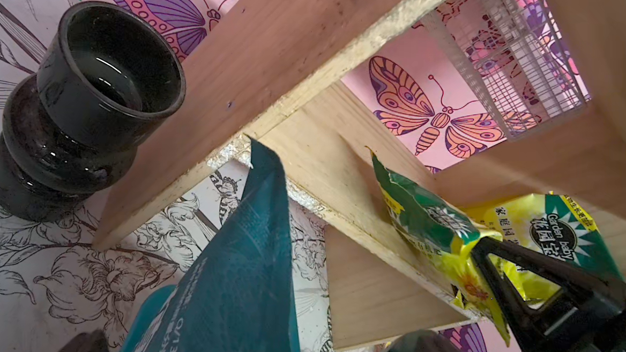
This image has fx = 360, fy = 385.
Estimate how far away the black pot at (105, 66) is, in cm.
29.5
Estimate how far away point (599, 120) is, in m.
0.414
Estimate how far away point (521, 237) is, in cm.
38.5
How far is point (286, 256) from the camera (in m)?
0.121
